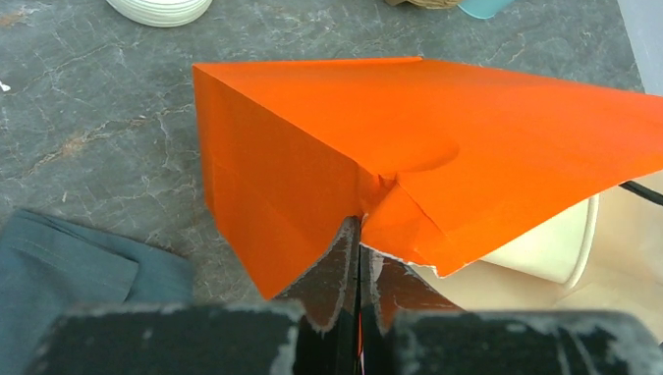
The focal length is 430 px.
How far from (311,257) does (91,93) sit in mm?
246

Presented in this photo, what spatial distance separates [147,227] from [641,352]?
13.26 inches

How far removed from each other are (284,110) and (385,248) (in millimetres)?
94

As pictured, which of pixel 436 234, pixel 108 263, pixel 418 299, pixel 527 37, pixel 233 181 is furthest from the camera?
pixel 527 37

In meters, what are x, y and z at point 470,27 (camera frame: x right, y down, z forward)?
(0.179, -0.204, 0.523)

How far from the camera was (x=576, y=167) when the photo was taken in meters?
0.14

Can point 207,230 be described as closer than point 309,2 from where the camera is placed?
Yes

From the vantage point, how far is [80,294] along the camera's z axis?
0.946ft

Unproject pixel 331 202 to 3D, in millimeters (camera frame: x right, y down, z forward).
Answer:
(0, 6, 158)

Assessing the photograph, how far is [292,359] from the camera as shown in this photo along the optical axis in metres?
0.03

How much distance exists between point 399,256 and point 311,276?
1.07 inches

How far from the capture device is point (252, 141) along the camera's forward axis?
0.21 m

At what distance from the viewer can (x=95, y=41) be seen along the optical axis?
336 millimetres

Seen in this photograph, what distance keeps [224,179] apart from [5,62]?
187mm

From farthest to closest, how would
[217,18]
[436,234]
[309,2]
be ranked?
[309,2] > [217,18] > [436,234]

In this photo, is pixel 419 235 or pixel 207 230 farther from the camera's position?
pixel 207 230

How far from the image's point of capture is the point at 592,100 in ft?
0.68

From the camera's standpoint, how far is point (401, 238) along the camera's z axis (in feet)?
0.37

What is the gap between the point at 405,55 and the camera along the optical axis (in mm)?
466

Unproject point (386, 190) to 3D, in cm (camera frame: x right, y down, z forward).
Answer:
(1.7, 0.1, 12.9)

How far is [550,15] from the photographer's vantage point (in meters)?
0.61

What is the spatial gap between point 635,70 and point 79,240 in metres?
0.83

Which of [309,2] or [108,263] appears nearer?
[108,263]
